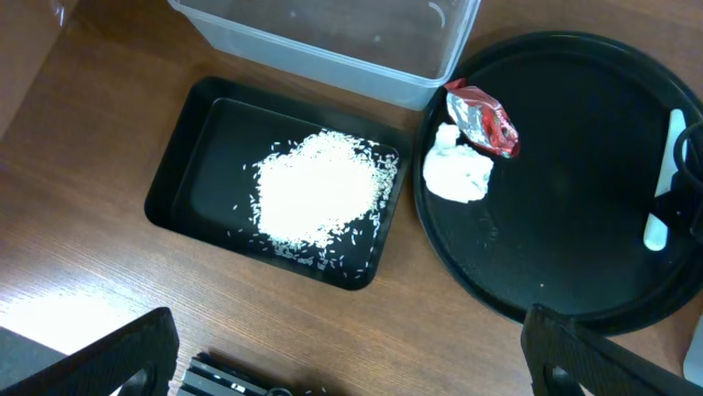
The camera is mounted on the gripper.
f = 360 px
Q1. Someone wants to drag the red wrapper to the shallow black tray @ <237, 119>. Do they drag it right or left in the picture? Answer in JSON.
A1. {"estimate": "left"}

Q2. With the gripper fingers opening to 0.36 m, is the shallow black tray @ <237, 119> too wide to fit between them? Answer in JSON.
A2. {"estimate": false}

